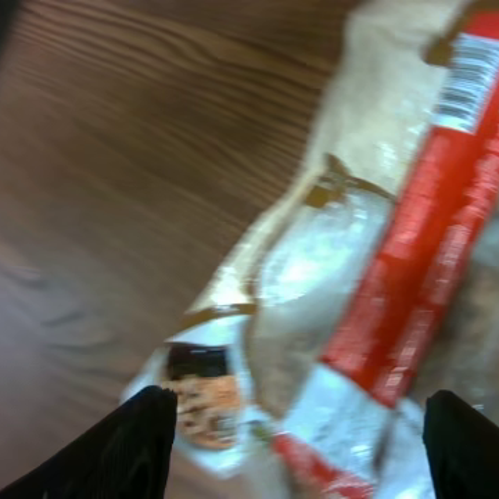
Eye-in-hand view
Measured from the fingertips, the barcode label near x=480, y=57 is 121 millimeters away.
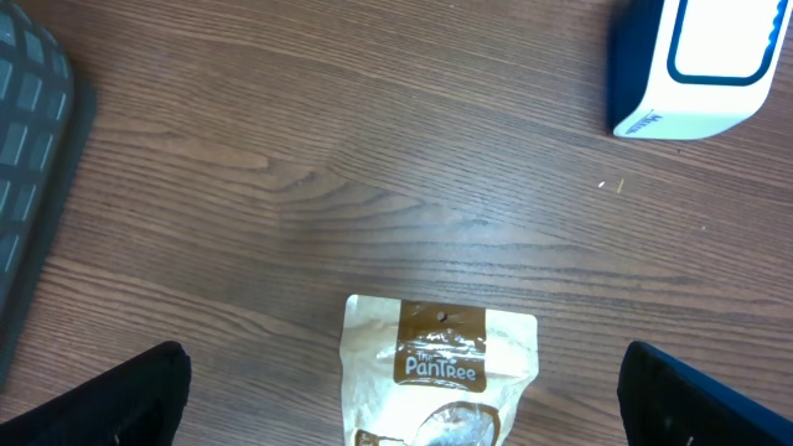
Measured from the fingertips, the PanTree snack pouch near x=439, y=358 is 228 millimeters away.
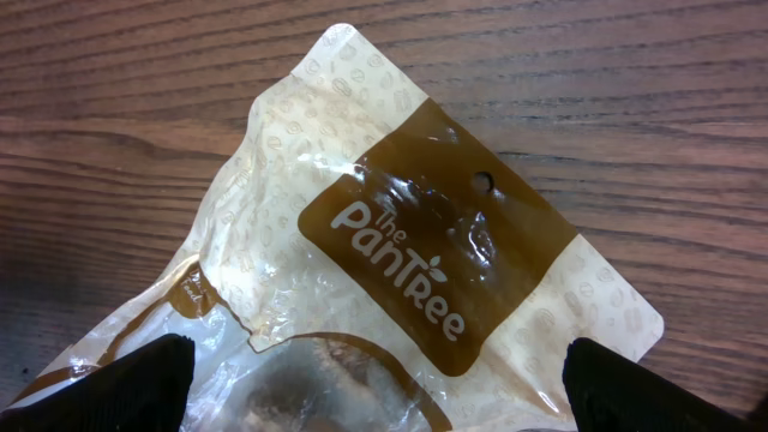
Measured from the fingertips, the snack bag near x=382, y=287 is 44 millimeters away.
